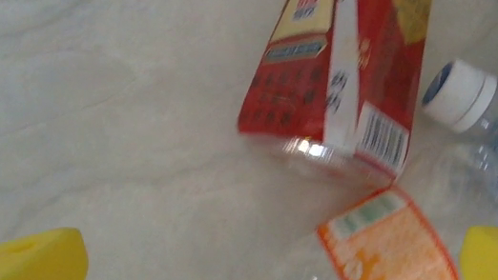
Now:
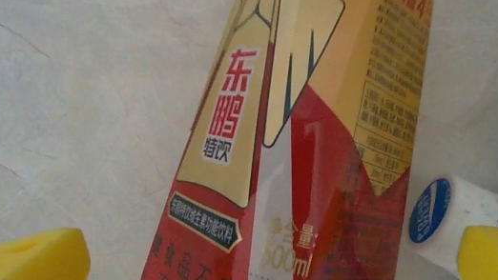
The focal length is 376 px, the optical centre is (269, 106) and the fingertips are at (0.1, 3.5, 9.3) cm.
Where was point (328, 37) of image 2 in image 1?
out of view
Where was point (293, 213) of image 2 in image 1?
[357, 33]
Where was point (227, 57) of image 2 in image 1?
out of view
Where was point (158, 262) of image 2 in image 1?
[258, 88]
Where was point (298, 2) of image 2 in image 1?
out of view
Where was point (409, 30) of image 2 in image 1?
out of view
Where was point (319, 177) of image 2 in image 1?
[373, 15]
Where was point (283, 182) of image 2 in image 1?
[351, 19]
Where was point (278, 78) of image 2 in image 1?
out of view
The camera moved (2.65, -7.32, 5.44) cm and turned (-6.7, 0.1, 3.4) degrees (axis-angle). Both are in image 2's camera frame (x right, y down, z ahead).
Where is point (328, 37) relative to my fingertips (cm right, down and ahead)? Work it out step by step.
In image 1: out of view, so can't triangulate
Estimated depth ≈ 9.8 cm
Right of the camera = (x - centre x) * depth / focal length = (328 - 269) * 9.8 / 376 = 1.5 cm
Down from the camera = (y - centre y) * depth / focal length = (37 - 106) * 9.8 / 376 = -1.8 cm
Offset = (right, down, depth) - fingertips = (1.5, -1.8, 9.8) - (0.1, 3.5, 9.3) = (1.4, -5.3, 0.5) cm
Between the fingers? no
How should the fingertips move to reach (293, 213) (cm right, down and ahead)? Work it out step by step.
In image 1: (357, 33)
Lens distortion: small
Without the rotation = (357, 33) rotated by (6.7, -0.1, -3.4) degrees = (353, -19)
Shift in y = -19 - 213 = -232 px
Pixels from centre = -19 - 106 = -125 px
Depth = (focal length * move down - pixels from centre * move ahead) / shift = (376 * (-7.32) - (-125) * 5.44) / (-232) = (-2752.32 - (-680)) / (-232) = -2072.32 / (-232) = 8.9 cm
Right of the camera = (x - centre x) * depth / focal length = (293 - 269) * 8.9 / 376 = 0.6 cm
Down from the camera = (y - centre y) * depth / focal length = (213 - 106) * 8.9 / 376 = 2.5 cm
Offset = (right, down, depth) - fingertips = (0.6, 2.5, 8.9) - (0.1, 3.5, 9.3) = (0.5, -1.0, -0.4) cm
Between the fingers? maybe
